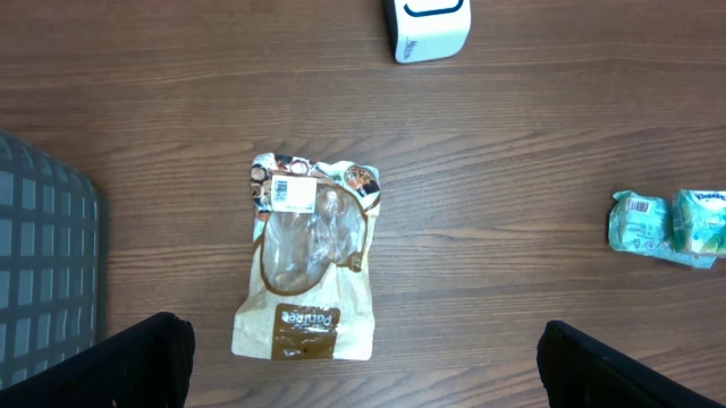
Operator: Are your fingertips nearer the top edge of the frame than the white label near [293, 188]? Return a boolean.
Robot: False
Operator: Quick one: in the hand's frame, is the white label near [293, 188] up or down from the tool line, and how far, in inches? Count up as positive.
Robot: -3.6
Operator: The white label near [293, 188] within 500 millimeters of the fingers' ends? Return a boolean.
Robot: True
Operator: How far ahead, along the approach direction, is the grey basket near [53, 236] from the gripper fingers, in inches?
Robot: 7.8
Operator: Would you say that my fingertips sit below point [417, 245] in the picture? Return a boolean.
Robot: True
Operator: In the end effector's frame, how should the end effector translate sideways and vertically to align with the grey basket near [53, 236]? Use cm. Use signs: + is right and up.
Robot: (-26.9, -9.1)
